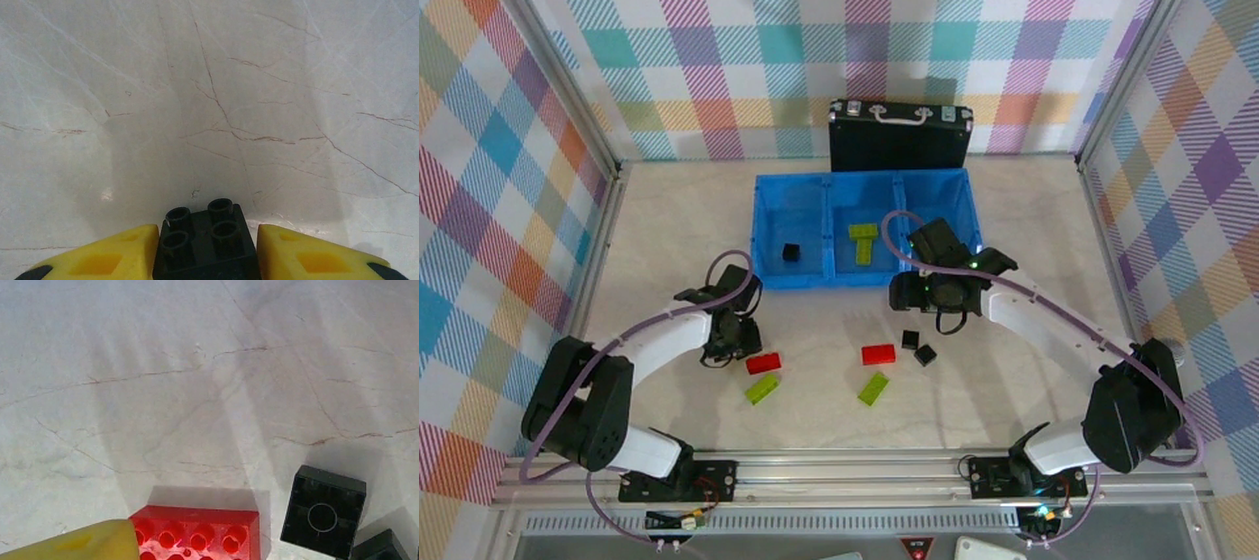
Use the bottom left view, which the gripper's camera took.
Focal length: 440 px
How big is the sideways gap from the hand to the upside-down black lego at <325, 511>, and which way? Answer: Right: 0.8 inches
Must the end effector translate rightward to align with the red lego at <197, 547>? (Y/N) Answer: N
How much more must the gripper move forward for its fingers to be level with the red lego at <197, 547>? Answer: About 3.3 inches
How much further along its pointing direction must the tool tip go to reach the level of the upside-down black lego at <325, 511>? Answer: About 3.2 inches
